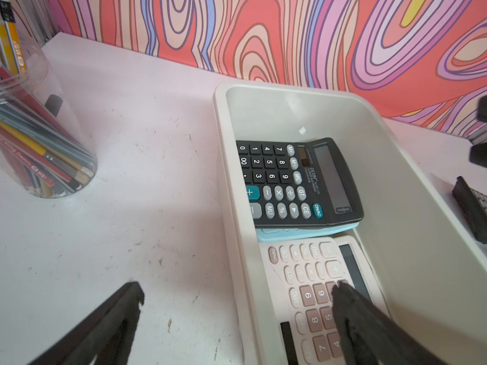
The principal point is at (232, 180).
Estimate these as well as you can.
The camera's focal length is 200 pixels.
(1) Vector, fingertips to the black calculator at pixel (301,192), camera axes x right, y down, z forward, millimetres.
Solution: 80, -36, 151
